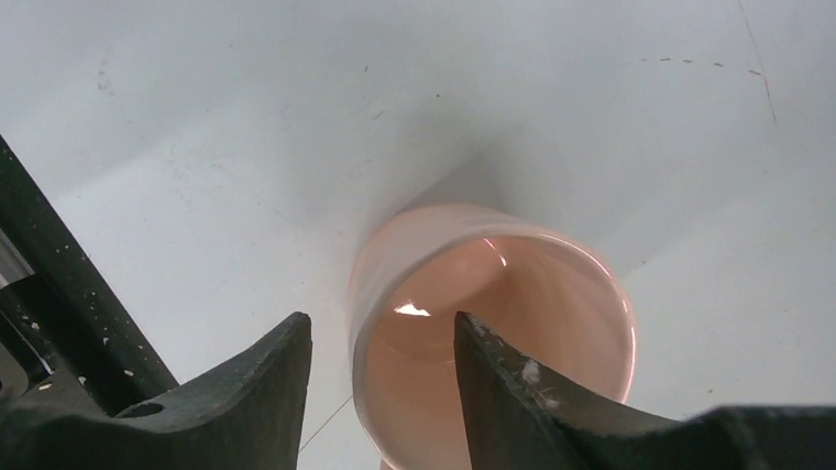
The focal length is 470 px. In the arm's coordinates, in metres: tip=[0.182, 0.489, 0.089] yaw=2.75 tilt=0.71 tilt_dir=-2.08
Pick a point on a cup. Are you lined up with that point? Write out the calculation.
Cup: pixel (427, 247)
Where the gripper would land if it went straight down: (368, 276)
Offset right in the image: about 0.014 m
Offset up in the image: about 0.024 m
Image right, in the arm's axes = (cos(yaw), sin(yaw)) = (cos(2.75), sin(2.75)) = (-0.924, 0.382)
Image up, in the arm's axes = (-sin(yaw), cos(yaw)) = (-0.382, -0.924)
Move = offset right * image right + offset up * image up = 0.014 * (-0.924, 0.382) + 0.024 * (-0.382, -0.924) = (-0.022, -0.017) m
Goal = tip + move = (0.182, 0.489) + (-0.022, -0.017) = (0.160, 0.472) m
Length of the move = sqrt((-0.022)^2 + (-0.017)^2) = 0.028 m
Lined up (within 0.02 m)? 0.028 >= 0.02, so no
